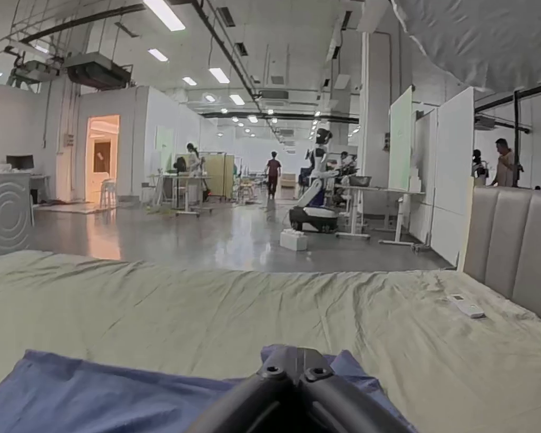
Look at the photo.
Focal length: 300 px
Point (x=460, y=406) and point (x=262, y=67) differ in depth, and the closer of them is point (x=460, y=406).
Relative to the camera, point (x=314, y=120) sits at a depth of 23.8 feet.
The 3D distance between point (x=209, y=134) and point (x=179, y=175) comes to 6.9 feet.
